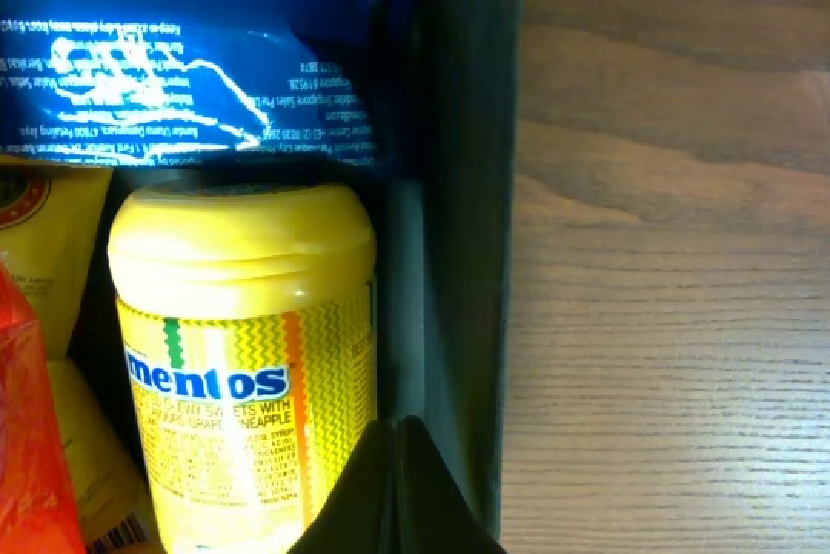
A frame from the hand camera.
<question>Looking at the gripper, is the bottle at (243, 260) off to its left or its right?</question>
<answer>Left, no doubt.</answer>
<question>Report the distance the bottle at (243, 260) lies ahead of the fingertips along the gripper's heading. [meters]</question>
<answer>The bottle at (243, 260) is 0.010 meters ahead.</answer>
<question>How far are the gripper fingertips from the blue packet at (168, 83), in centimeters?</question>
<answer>Close to 8.3 centimeters.</answer>
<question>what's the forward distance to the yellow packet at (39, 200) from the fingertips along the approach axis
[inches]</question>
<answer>Roughly 1.7 inches ahead of the tips.</answer>
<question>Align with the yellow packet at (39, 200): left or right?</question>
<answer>I'm going with left.</answer>
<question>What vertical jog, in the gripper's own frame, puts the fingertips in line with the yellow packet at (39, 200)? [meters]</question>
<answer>Go 0.038 meters up.</answer>
